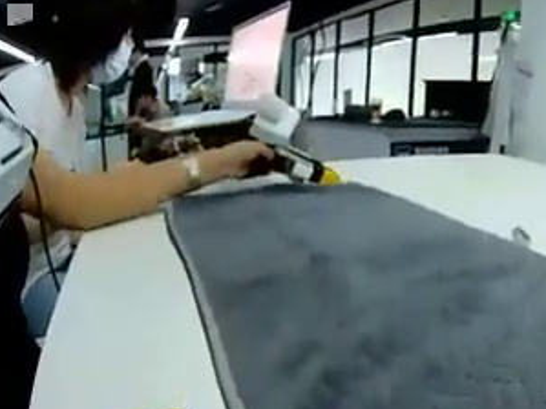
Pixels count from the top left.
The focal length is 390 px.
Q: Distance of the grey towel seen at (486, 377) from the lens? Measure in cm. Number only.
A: 18.1
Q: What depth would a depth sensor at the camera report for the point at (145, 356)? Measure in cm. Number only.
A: 24.4
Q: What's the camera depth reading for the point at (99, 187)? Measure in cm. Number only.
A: 55.5
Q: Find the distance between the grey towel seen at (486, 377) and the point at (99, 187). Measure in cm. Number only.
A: 55.7
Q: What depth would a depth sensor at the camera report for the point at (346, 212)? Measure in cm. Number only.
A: 51.7
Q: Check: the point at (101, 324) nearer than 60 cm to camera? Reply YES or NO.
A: YES
